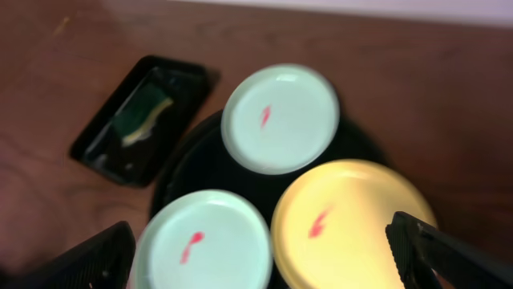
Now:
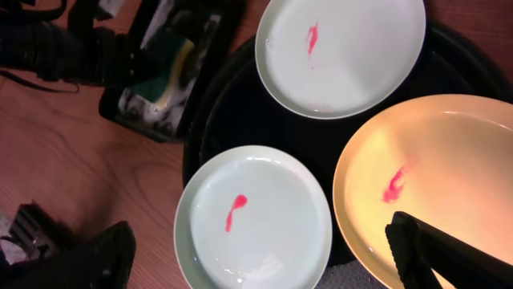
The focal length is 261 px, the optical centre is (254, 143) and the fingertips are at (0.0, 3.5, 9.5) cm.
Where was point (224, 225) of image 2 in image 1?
[181, 257]
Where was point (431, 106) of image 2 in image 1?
[344, 167]
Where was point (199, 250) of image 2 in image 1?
[156, 279]
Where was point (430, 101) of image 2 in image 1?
[344, 164]
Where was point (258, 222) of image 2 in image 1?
[211, 256]
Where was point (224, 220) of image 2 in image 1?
[181, 253]
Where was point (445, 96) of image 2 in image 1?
[353, 161]
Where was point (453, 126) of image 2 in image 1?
[358, 182]
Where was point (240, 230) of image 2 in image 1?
[195, 263]
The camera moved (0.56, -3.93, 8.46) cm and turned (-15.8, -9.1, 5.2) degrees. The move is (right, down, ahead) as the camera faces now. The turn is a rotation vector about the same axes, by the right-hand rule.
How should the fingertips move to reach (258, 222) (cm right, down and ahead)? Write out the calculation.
Same point in image 1: (211, 256)
Lens distortion: small
Corrected for the turn = (211, 256) rotated by (15.8, 9.1, -5.2) degrees = (261, 178)
Parallax in y = 178 - 222 = -44 px
Pixels from centre = 178 - 143 = 35 px
Depth = (focal length * move down - pixels from centre * move ahead) / parallax = (261 * (-3.93) - 35 * 8.46) / (-44) = (-1025.73 - 296.1) / (-44) = -1321.83 / (-44) = 30.0 cm
Right of the camera = (x - centre x) * depth / focal length = (258 - 254) * 30.0 / 261 = 0.5 cm
Down from the camera = (y - centre y) * depth / focal length = (222 - 143) * 30.0 / 261 = 9.1 cm
From the fingertips = (right, down, depth) - fingertips = (0.5, 9.1, 30.0) - (0.0, 3.5, 9.5) = (0.5, 5.6, 20.5) cm
Between the fingers? no
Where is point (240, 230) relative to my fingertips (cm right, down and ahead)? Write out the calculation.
Same point in image 1: (195, 263)
Lens distortion: small
Corrected for the turn = (195, 263) rotated by (15.8, 9.1, -5.2) degrees = (247, 185)
Parallax in y = 185 - 230 = -45 px
Pixels from centre = 185 - 143 = 42 px
Depth = (focal length * move down - pixels from centre * move ahead) / parallax = (261 * (-3.93) - 42 * 8.46) / (-45) = (-1025.73 - 355.32) / (-45) = -1381.05 / (-45) = 30.7 cm
Right of the camera = (x - centre x) * depth / focal length = (240 - 254) * 30.7 / 261 = -1.6 cm
Down from the camera = (y - centre y) * depth / focal length = (230 - 143) * 30.7 / 261 = 10.2 cm
From the fingertips = (right, down, depth) - fingertips = (-1.6, 10.2, 30.7) - (0.0, 3.5, 9.5) = (-1.6, 6.7, 21.2) cm
Between the fingers? no
